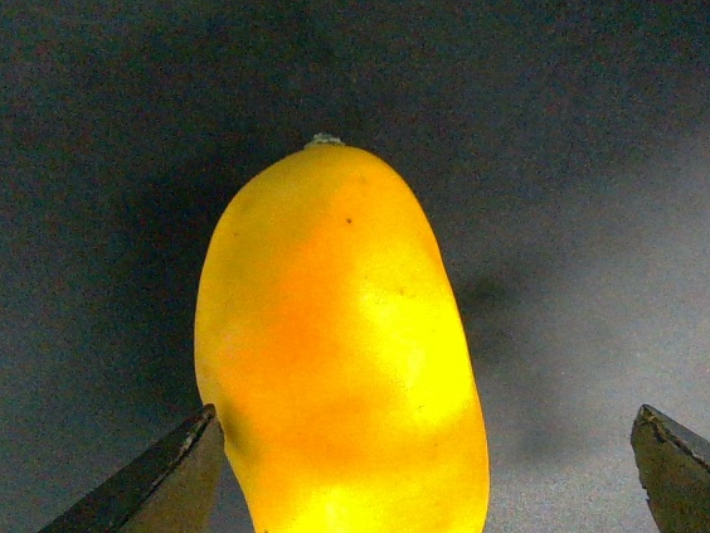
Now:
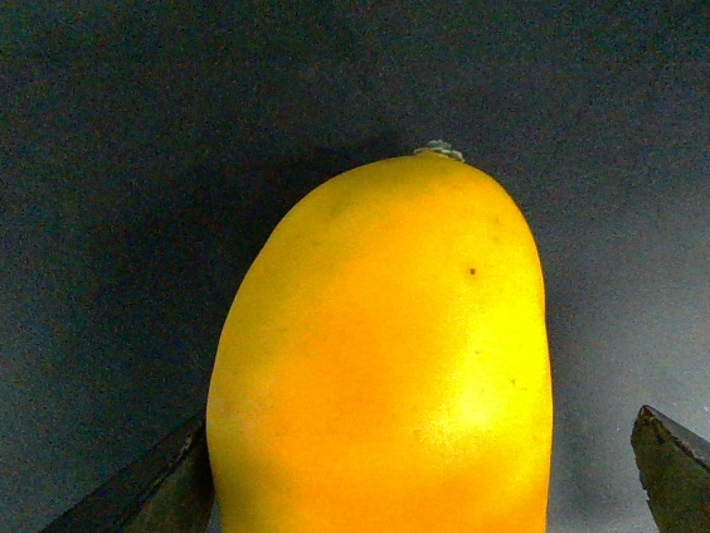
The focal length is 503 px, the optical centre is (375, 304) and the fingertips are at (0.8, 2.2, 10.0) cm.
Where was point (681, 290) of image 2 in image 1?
[616, 256]
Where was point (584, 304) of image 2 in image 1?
[534, 273]
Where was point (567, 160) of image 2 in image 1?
[513, 148]
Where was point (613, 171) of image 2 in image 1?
[553, 156]
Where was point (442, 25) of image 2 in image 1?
[404, 37]
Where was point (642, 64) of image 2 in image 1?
[576, 62]
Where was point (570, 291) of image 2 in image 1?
[520, 262]
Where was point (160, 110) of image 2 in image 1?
[175, 115]
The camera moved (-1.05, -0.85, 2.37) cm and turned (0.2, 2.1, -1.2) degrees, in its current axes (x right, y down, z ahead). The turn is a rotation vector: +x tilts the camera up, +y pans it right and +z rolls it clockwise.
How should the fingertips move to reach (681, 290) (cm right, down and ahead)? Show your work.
Match in image 1: (616, 256)
Lens distortion: small
With the camera's turn undone = (616, 256) rotated by (-0.2, -2.1, 1.2) degrees = (595, 263)
Disparity in x = 595 - 681 = -86 px
Pixels from centre = 595 - 375 = 220 px
Depth = (focal length × move right - pixels from centre × move ahead) / disparity = (503 × (-1.05) - 220 × 2.37) / (-86) = (-528.15 - 521.4) / (-86) = -1049.55 / (-86) = 12.2 cm
Right of the camera = (x - centre x) × depth / focal length = (681 - 375) × 12.2 / 503 = 7.4 cm
Down from the camera = (y - centre y) × depth / focal length = (290 - 304) × 12.2 / 503 = -0.3 cm
Offset = (right, down, depth) - fingertips = (7.4, -0.3, 12.2) - (0.8, 2.2, 10.0) = (6.6, -2.5, 2.2) cm
Would the fingertips close on that exact spot? no
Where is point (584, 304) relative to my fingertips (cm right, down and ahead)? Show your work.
Match in image 1: (534, 273)
Lens distortion: small
With the camera's turn undone = (534, 273) rotated by (-0.2, -2.1, 1.2) degrees = (515, 278)
Disparity in x = 515 - 584 = -69 px
Pixels from centre = 515 - 375 = 140 px
Depth = (focal length × move right - pixels from centre × move ahead) / disparity = (503 × (-1.05) - 140 × 2.37) / (-69) = (-528.15 - 331.8) / (-69) = -859.95 / (-69) = 12.5 cm
Right of the camera = (x - centre x) × depth / focal length = (584 - 375) × 12.5 / 503 = 5.2 cm
Down from the camera = (y - centre y) × depth / focal length = (304 - 304) × 12.5 / 503 = 0.0 cm
Offset = (right, down, depth) - fingertips = (5.2, 0.0, 12.5) - (0.8, 2.2, 10.0) = (4.4, -2.2, 2.5) cm
Would the fingertips close on that exact spot? no
